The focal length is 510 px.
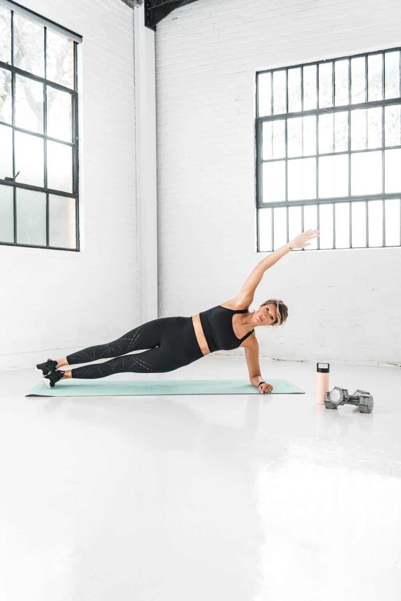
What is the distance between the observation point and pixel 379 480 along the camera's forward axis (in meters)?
1.96

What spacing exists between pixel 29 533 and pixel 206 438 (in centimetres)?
118

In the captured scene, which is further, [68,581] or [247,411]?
[247,411]

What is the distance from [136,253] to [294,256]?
207cm

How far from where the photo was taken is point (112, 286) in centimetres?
624

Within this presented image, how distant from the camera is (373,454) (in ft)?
7.55

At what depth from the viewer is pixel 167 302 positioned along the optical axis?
6.71 metres

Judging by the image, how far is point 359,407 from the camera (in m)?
3.16

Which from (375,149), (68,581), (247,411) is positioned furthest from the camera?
(375,149)

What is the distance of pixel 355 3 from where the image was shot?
5.54 metres

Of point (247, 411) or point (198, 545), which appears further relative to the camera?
point (247, 411)

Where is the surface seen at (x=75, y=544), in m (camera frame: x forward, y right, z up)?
(1.46, -0.36, -0.70)

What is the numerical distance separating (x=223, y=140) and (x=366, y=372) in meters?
3.32

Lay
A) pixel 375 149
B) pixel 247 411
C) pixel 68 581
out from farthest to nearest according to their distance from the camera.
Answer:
pixel 375 149 > pixel 247 411 > pixel 68 581

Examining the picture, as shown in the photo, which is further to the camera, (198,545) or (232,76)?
(232,76)

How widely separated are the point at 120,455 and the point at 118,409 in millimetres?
938

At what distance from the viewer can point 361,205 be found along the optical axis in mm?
5621

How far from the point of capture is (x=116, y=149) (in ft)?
20.7

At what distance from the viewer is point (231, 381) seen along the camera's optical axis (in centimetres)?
432

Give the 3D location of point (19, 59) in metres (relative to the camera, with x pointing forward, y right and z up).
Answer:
(5.12, -1.83, 2.45)

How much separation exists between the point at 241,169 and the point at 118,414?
13.2 ft

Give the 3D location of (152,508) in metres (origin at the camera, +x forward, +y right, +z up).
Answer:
(1.70, -0.16, -0.70)

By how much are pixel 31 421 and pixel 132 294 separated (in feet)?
12.1
